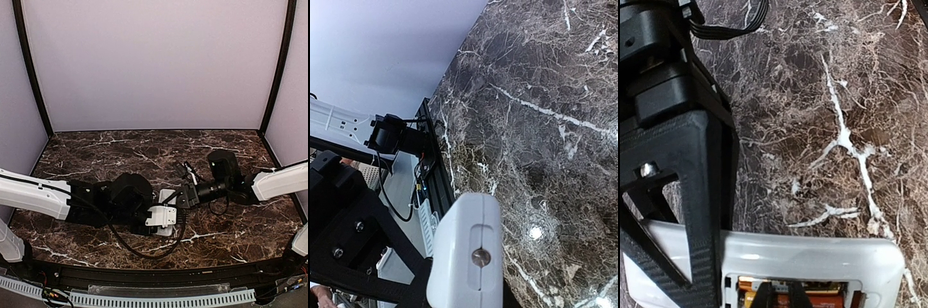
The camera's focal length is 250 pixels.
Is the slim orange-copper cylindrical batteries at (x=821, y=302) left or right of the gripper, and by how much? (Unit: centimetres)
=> right by 1.7
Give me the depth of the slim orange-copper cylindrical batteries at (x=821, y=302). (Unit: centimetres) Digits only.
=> 9.2
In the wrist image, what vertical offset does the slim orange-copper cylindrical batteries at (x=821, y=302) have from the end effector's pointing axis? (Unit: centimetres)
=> down by 0.6
